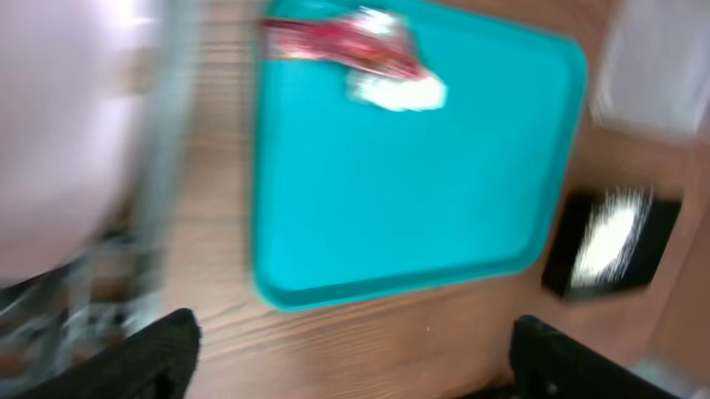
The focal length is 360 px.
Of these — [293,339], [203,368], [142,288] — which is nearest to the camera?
[142,288]

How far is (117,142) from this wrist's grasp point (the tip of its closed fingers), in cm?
25.1

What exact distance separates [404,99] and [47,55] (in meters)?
0.26

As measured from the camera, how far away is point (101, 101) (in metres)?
0.25

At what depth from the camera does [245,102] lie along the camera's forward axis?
0.30 m

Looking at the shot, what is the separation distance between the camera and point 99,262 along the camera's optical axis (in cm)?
27.6

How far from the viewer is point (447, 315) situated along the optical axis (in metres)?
0.49

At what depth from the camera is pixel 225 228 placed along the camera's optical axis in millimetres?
323

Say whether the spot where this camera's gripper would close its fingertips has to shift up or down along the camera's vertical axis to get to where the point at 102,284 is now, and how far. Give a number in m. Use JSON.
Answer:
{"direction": "down", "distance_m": 0.032}

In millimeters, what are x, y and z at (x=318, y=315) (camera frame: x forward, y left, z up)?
(397, 41, -126)

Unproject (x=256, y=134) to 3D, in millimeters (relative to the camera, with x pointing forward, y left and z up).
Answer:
(310, 86, 57)

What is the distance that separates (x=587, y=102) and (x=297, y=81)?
0.41 metres

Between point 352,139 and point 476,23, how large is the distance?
0.18m

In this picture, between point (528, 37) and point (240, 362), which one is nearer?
point (240, 362)

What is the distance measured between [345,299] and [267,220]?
0.444 ft

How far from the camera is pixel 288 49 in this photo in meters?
0.28

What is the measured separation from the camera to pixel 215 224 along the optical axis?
0.32 m

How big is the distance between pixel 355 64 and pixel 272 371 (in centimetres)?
32.6

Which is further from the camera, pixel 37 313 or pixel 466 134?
pixel 466 134

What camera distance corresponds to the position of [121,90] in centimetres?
25.2

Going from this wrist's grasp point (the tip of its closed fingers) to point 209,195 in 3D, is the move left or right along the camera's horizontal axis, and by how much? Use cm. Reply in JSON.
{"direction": "left", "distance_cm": 12.5}

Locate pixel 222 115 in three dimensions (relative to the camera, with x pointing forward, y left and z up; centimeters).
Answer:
(29.5, 11.0, 7.0)

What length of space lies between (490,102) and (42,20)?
0.40 m

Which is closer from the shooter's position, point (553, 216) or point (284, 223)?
point (284, 223)

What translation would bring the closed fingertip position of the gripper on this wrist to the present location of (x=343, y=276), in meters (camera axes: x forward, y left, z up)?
(0.300, 0.013, -0.049)

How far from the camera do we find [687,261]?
31.64 inches

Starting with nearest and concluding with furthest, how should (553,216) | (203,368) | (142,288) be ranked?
(142,288) < (203,368) < (553,216)
